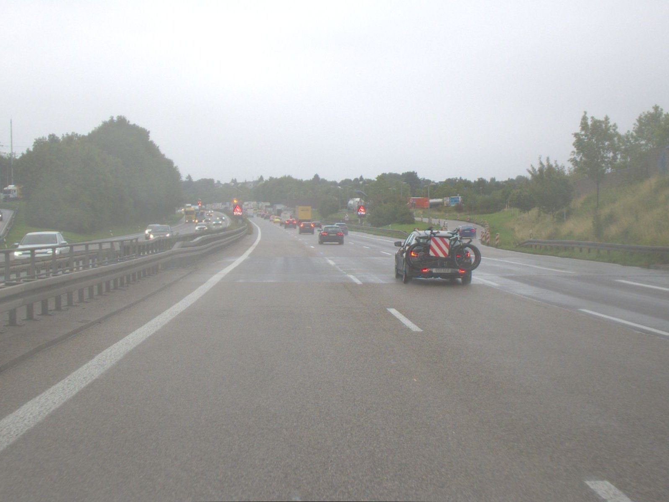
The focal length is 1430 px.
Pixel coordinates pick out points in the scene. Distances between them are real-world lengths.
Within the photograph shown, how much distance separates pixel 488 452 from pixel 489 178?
1051 inches

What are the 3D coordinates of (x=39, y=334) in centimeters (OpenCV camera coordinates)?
(-383, 108, 1859)

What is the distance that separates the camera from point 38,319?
2159 cm

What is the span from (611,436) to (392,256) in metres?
25.8

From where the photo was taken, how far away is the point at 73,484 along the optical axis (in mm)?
8549

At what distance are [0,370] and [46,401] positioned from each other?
242 centimetres

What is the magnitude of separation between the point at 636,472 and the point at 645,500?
0.99m

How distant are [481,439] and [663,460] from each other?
4.35 feet

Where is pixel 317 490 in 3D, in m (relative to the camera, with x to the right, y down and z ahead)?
(-0.10, 1.40, 8.45)

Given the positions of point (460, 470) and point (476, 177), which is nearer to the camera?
point (460, 470)

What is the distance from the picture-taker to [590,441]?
10.6m

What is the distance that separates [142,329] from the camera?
2094cm

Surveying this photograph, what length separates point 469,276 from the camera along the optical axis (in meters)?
37.5

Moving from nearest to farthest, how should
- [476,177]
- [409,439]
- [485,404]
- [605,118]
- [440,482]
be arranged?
[440,482] → [409,439] → [485,404] → [476,177] → [605,118]

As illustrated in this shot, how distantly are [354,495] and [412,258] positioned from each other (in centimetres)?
3231

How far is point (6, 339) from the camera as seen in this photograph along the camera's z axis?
18.1 meters

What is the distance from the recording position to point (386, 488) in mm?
8470

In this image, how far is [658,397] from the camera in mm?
13291

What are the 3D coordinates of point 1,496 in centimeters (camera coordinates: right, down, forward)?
(-192, 140, 821)

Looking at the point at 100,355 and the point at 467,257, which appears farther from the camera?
the point at 467,257

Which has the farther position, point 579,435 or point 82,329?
point 82,329

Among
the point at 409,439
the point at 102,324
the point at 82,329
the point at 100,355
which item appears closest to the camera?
the point at 409,439

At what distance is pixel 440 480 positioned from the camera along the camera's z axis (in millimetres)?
8675
